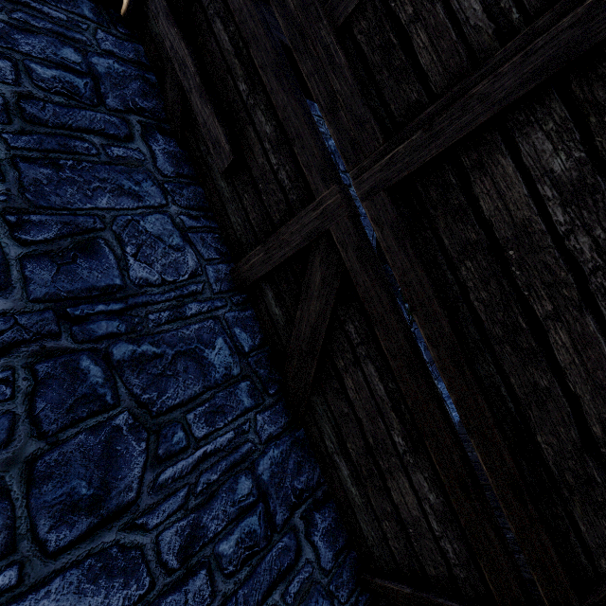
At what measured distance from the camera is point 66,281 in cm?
192

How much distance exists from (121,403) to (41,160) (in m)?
1.74

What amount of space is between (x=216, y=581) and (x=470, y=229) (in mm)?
2591

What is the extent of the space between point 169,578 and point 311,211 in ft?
7.88

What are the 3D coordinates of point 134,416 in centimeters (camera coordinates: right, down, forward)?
(-107, 72, 192)

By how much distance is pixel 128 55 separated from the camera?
289 cm

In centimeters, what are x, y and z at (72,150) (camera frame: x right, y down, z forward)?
(-170, -113, 223)

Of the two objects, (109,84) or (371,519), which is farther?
(109,84)

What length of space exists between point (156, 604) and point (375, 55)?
3260 mm

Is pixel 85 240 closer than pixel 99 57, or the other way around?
pixel 85 240

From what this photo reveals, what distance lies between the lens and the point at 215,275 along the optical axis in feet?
8.86

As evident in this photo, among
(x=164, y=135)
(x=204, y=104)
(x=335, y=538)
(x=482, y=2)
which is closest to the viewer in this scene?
(x=482, y=2)

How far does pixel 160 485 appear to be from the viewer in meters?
1.89

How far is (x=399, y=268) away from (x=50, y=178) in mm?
2391

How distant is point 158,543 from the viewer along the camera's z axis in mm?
1782

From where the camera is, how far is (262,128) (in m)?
2.31

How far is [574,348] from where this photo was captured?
1.42 meters

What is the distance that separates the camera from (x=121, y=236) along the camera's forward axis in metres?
2.26

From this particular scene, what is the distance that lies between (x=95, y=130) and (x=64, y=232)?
0.99 m

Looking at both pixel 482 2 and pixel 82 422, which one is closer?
pixel 482 2

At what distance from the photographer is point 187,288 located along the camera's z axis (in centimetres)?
247

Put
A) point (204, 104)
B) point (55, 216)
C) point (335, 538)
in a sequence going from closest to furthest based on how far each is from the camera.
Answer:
point (55, 216)
point (204, 104)
point (335, 538)

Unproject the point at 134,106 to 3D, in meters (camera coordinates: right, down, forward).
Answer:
(-1.52, -1.78, 2.74)
